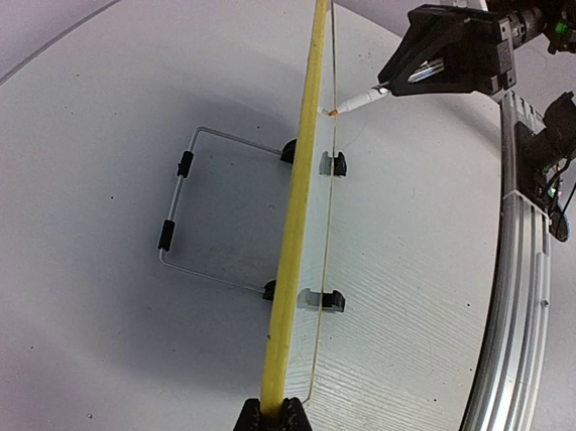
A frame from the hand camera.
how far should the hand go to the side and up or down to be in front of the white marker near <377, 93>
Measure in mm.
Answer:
right 77, then up 83
